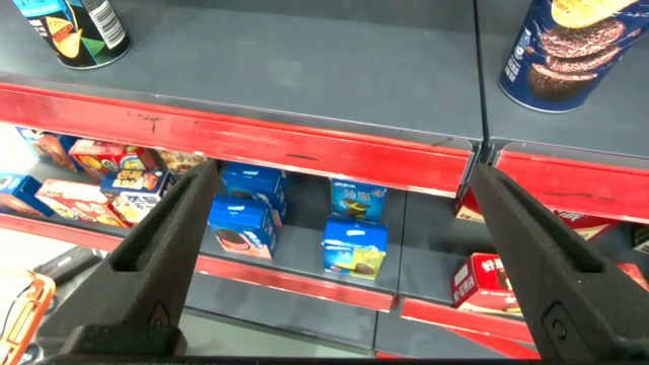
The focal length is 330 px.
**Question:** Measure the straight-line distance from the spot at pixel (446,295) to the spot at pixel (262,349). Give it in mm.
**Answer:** 582 millimeters

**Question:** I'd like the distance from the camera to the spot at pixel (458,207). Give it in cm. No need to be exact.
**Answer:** 64 centimeters

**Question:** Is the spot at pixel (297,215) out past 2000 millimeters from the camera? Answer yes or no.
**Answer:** no

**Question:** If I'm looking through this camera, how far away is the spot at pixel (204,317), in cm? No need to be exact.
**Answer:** 96 centimeters

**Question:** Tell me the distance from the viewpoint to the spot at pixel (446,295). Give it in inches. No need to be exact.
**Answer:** 22 inches

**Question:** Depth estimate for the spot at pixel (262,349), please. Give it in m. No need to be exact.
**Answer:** 0.91 meters

